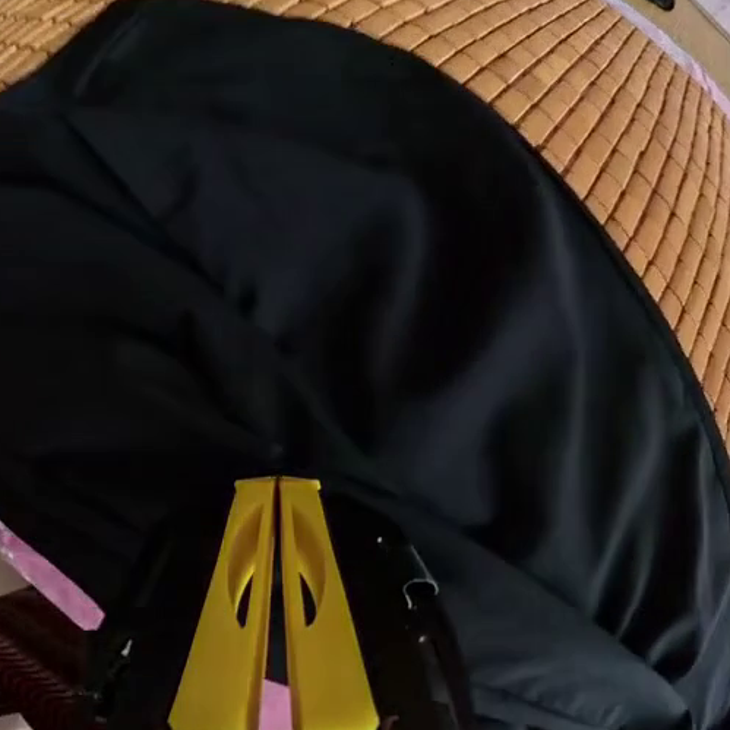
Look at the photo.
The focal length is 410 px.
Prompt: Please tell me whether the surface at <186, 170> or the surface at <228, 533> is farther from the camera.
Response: The surface at <186, 170>.

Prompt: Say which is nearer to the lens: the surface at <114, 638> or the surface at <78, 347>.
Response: The surface at <114, 638>.

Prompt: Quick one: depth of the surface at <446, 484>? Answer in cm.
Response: 15.7 cm.

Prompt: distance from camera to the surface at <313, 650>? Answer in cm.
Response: 5.9 cm.

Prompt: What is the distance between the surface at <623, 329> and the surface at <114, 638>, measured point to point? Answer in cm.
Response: 26.1 cm.

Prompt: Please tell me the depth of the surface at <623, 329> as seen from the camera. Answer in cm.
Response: 21.6 cm.

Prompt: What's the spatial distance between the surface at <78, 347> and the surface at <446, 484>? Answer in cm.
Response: 14.9 cm.

